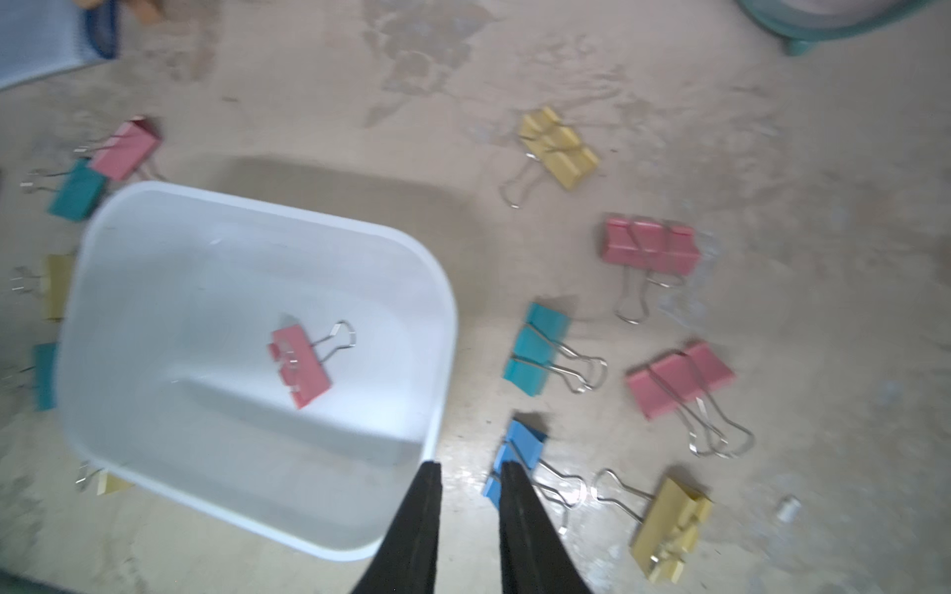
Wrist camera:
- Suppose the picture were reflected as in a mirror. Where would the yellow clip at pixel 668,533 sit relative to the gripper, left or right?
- left
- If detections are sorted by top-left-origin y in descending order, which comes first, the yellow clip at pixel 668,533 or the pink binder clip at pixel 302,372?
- the yellow clip
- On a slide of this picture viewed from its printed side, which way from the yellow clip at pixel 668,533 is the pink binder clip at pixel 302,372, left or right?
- left
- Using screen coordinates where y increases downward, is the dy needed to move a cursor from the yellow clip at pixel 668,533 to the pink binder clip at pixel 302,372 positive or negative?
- negative
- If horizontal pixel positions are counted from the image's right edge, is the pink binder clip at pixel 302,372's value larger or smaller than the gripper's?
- larger
